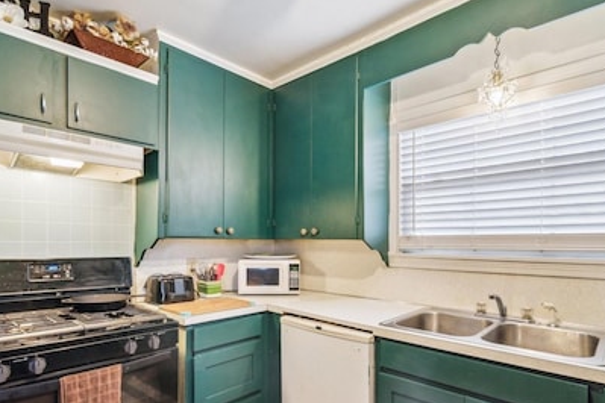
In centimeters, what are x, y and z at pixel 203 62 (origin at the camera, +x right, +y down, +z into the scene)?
(-63, -87, 245)

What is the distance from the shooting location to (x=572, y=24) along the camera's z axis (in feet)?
5.53

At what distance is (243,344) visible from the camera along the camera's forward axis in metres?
1.97

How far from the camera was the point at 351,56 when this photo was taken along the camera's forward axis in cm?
235

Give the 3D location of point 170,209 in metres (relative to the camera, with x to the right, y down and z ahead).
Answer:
(-0.80, 0.07, 2.19)

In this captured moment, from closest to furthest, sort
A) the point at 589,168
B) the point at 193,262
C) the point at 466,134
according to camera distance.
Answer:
the point at 589,168 < the point at 466,134 < the point at 193,262

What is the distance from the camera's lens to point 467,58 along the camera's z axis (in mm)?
1991

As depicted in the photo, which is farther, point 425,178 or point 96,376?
point 425,178

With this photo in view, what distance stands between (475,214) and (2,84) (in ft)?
7.67

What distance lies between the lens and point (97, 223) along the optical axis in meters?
2.13

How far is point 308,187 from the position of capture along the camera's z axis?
251cm

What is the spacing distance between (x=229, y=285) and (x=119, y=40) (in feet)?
5.61

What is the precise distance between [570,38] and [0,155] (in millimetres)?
2650

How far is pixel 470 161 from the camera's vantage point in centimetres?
199

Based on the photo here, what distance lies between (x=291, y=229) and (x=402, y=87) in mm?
1190

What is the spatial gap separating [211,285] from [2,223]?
1153 mm

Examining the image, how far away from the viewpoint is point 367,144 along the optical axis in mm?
2240

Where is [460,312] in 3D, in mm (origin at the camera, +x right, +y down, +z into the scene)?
(867, 621, 1837)

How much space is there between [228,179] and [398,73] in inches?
50.1

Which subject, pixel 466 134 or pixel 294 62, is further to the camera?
pixel 294 62

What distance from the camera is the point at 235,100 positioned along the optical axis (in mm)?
2610

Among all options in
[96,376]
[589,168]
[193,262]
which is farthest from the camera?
[193,262]

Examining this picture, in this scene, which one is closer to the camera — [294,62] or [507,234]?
[507,234]
